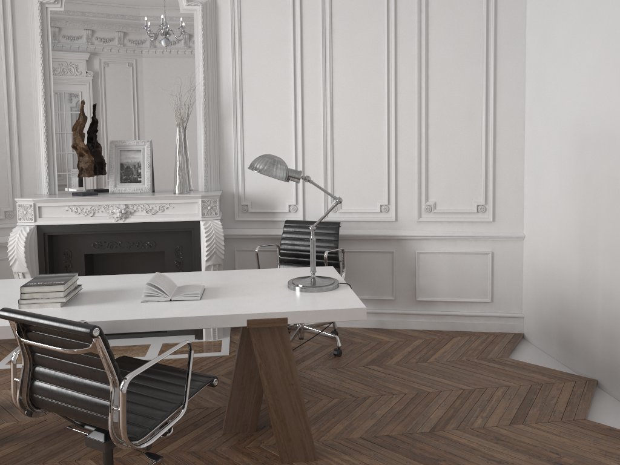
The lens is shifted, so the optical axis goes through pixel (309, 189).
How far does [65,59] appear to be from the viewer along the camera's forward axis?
169 inches

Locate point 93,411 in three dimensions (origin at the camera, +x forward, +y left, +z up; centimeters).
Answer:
(180, 73, -75)

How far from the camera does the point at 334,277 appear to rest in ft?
9.90

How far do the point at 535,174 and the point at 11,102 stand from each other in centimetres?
412

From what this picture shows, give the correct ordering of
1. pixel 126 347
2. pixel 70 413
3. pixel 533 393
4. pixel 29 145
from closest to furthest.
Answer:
pixel 70 413
pixel 533 393
pixel 126 347
pixel 29 145

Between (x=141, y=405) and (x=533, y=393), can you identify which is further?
(x=533, y=393)

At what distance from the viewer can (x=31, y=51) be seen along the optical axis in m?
4.28

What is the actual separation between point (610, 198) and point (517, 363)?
1.27 m

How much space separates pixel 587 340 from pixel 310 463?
6.72ft

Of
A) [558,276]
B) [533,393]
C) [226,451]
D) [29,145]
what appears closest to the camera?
[226,451]

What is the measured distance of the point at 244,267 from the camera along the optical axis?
179 inches

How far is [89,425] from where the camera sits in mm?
2065

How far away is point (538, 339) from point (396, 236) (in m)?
1.30

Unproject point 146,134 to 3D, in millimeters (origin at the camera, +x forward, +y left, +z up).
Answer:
(4403, 1342, 452)

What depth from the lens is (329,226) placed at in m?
4.07

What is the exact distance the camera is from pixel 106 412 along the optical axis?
5.79ft

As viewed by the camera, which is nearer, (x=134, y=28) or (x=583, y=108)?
(x=583, y=108)

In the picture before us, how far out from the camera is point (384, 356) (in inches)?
150

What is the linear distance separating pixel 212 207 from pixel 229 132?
28.4 inches

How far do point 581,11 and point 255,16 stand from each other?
7.93 ft

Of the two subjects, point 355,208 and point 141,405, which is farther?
point 355,208

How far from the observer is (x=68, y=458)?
8.43ft

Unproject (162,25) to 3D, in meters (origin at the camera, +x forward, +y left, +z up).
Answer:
(4.36, 1.20, 1.34)
